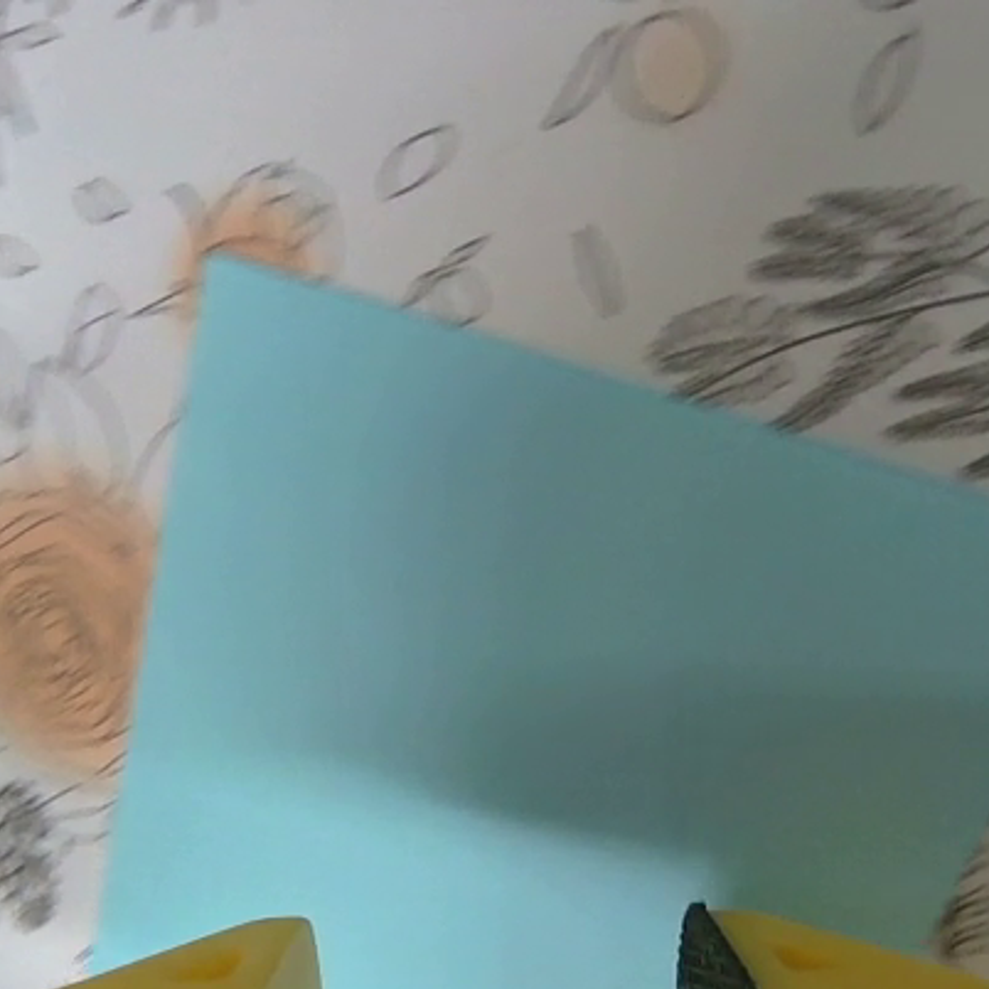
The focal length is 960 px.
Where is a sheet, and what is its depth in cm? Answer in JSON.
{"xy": [611, 640], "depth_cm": 10.0}
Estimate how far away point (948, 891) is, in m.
0.093
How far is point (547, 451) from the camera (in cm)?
9.8
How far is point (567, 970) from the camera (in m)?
0.110
